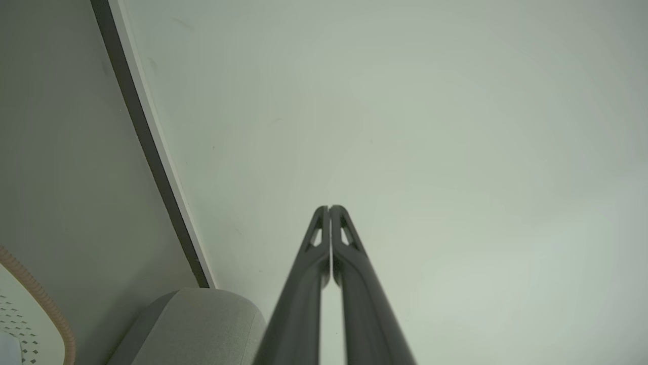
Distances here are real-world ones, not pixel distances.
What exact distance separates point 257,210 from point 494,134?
0.682 m

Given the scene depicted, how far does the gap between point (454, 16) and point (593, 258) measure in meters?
0.962

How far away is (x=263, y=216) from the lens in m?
0.767

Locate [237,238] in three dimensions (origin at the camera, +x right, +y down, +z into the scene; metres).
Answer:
(-0.284, 0.148, 0.816)

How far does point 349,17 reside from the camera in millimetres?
503

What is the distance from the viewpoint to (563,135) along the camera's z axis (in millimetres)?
612

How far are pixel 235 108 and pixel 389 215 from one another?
520 mm

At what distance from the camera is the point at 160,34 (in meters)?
0.525

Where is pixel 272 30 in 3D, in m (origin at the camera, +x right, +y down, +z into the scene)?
(-0.110, -0.349, 0.519)

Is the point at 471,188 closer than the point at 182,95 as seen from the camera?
No

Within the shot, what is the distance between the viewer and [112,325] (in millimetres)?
560

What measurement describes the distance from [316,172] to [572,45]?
654 mm

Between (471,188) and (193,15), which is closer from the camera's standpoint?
(193,15)

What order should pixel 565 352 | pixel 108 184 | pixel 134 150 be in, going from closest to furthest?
pixel 108 184
pixel 134 150
pixel 565 352

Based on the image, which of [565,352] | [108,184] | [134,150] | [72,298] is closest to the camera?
[72,298]

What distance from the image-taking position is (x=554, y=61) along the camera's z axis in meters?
0.527

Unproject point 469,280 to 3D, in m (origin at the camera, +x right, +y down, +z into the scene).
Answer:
(0.530, 0.314, 0.885)

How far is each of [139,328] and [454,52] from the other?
99.0cm

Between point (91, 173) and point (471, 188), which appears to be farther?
point (471, 188)

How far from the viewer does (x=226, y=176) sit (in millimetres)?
700

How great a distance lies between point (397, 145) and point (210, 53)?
49.2cm

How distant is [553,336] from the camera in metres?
1.063

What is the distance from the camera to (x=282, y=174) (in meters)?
0.692
